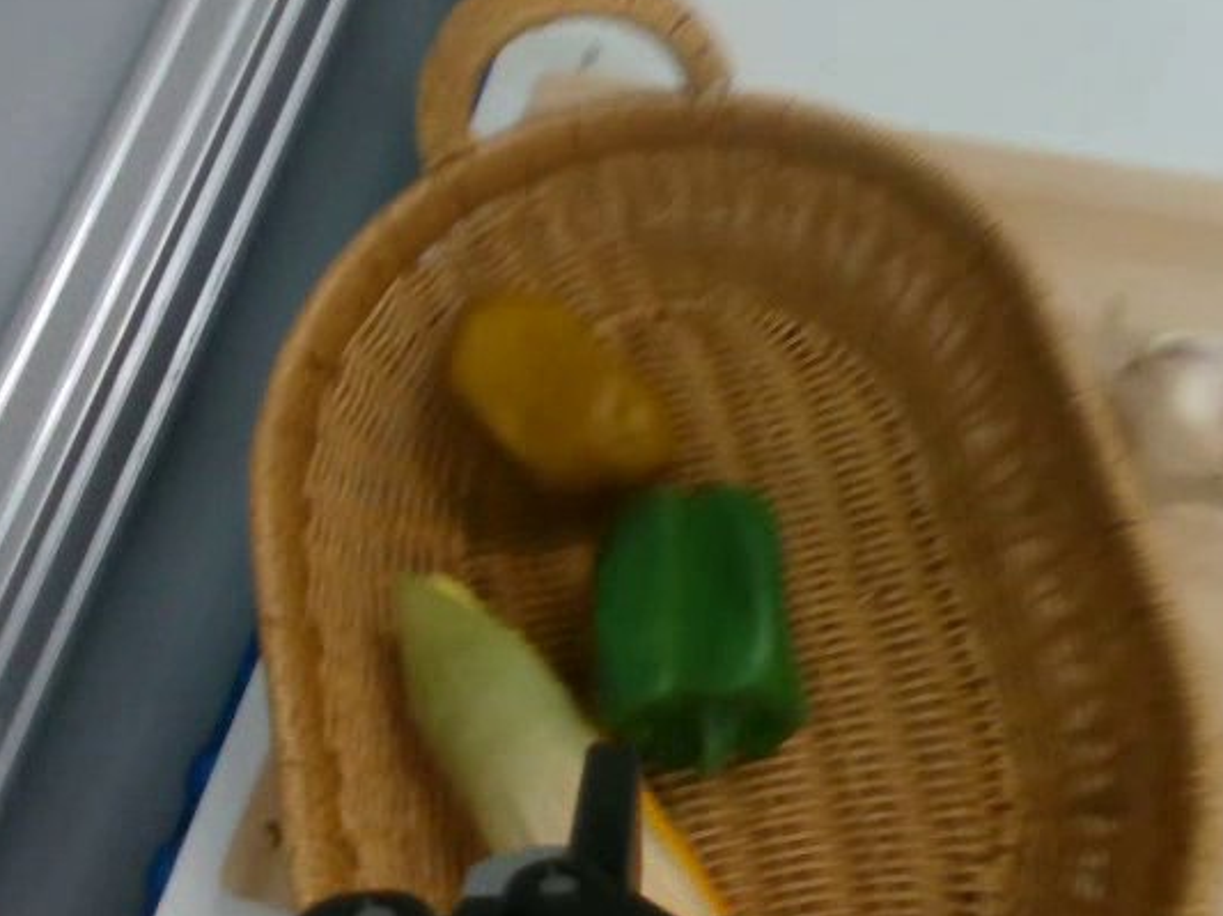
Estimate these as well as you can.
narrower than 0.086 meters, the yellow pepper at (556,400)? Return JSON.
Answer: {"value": true}
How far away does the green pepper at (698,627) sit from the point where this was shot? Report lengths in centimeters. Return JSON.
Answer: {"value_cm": 41.6}
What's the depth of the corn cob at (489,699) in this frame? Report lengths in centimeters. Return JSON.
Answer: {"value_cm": 42.2}
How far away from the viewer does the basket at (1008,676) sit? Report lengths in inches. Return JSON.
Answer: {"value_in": 17.9}
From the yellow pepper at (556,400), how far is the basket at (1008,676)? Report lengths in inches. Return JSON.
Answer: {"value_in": 6.9}
